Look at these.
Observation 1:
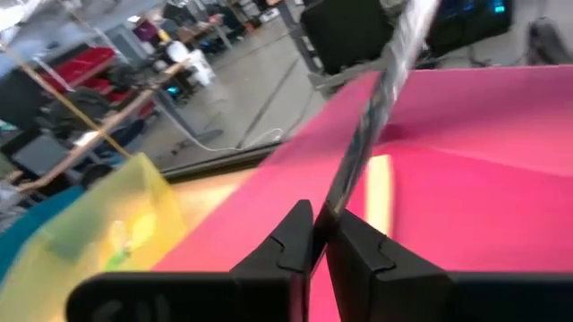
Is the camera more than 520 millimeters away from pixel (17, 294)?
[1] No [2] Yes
1

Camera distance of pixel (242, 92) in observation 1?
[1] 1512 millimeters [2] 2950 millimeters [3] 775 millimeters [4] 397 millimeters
2

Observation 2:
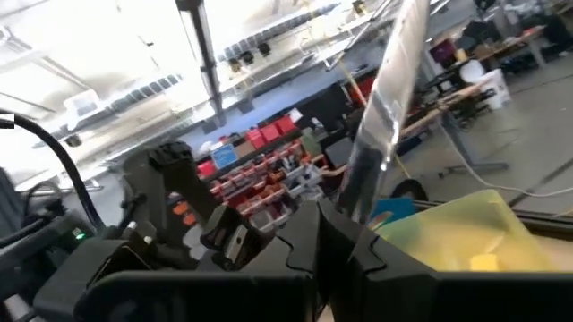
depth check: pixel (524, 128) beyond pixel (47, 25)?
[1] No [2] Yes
2

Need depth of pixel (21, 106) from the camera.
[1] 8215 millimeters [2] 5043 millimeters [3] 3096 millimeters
3

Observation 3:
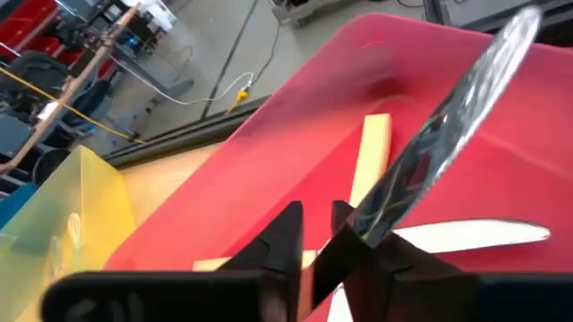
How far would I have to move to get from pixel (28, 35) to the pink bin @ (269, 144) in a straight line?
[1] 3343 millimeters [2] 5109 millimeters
2

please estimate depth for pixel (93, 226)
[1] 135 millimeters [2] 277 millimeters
2

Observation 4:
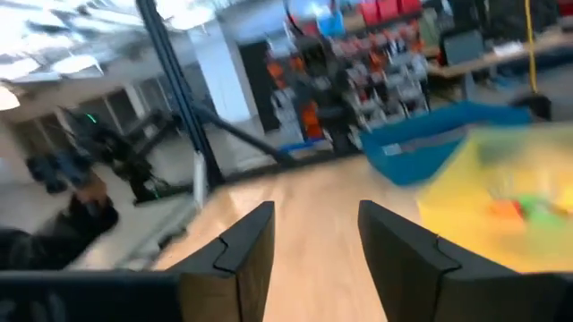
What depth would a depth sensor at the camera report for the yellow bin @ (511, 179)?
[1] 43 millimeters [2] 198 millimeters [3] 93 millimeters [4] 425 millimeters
4

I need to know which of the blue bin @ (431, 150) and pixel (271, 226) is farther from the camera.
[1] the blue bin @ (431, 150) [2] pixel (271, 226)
1

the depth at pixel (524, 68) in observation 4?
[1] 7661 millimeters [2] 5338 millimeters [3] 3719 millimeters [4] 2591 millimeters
4

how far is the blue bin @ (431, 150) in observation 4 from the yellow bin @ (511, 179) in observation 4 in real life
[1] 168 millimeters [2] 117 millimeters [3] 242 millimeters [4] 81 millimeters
2

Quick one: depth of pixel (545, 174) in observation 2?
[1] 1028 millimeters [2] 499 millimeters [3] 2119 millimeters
3

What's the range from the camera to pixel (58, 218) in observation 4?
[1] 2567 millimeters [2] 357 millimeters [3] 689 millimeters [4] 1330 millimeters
3

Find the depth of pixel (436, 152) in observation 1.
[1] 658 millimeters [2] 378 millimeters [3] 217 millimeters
3

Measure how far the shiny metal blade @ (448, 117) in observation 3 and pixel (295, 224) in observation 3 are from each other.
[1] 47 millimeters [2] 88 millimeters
1

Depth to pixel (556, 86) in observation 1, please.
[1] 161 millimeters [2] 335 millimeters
1

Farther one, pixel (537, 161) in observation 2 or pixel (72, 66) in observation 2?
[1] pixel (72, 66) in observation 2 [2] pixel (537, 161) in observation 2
1

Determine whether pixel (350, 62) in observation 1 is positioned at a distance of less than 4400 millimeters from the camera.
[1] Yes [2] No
1

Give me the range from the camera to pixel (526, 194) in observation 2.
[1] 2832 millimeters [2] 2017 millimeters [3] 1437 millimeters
2

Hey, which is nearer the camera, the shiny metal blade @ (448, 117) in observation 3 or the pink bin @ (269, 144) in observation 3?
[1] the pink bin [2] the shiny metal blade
2

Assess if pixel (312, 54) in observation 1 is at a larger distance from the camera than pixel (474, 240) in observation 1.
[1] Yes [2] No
1

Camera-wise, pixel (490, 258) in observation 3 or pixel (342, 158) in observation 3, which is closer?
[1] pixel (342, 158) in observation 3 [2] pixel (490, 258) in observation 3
2

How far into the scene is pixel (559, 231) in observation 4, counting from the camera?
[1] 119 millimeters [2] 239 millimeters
2

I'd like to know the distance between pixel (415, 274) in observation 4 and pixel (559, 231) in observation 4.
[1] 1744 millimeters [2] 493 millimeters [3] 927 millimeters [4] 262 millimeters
4

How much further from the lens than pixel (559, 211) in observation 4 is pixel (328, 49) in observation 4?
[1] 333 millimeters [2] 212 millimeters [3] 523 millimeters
2

